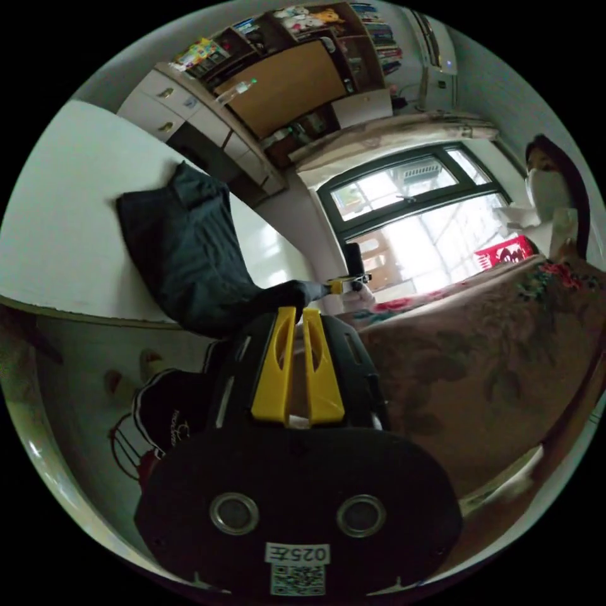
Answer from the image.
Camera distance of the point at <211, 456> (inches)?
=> I'd say 1.6 inches.
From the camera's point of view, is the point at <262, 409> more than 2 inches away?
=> yes
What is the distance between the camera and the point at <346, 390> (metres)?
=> Estimated at 0.070 metres.
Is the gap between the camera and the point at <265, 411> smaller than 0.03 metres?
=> no
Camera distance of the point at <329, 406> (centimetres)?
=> It's 6.3 centimetres away.
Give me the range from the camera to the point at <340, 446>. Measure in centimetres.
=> About 4.5 centimetres from the camera.
